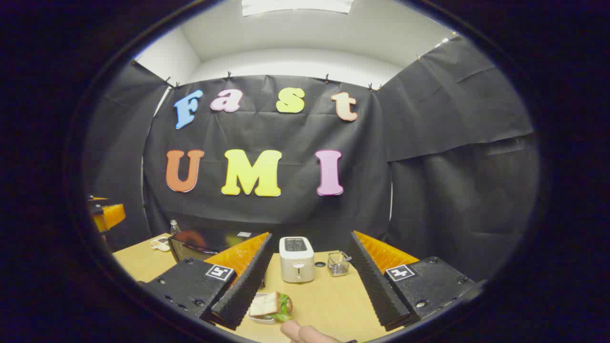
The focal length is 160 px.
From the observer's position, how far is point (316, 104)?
1.022 meters

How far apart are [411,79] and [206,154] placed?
1.492 m

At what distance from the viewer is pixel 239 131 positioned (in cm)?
89.8

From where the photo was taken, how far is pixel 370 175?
983mm

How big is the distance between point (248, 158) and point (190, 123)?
55.6cm

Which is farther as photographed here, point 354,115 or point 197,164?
point 354,115

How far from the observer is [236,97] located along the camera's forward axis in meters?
0.909

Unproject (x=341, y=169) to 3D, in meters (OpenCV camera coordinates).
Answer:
(0.225, -0.038, 0.956)

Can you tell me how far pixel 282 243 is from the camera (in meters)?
0.574

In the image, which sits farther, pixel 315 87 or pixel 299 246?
pixel 315 87

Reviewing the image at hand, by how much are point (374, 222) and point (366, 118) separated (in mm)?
862

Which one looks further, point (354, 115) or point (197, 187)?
point (354, 115)

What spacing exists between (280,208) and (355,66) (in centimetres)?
171.6

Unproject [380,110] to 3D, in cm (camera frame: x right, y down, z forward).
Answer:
(60.9, -60.5, 105.4)

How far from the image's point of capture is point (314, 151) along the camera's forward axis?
3.176ft

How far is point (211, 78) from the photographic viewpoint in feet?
2.874

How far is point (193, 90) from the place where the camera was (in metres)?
0.793

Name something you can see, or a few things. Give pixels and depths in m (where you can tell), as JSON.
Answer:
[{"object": "sandwich", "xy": [269, 306]}, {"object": "silver wire basket", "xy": [337, 265]}, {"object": "white toaster", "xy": [296, 260], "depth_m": 0.454}]
